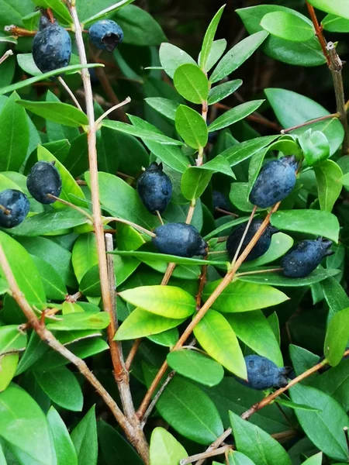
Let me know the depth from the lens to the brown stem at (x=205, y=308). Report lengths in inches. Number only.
8.2
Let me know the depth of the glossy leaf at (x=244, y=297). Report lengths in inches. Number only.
8.1
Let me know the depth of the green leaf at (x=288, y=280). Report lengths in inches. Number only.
8.2
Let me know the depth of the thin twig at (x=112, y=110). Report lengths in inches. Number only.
9.2
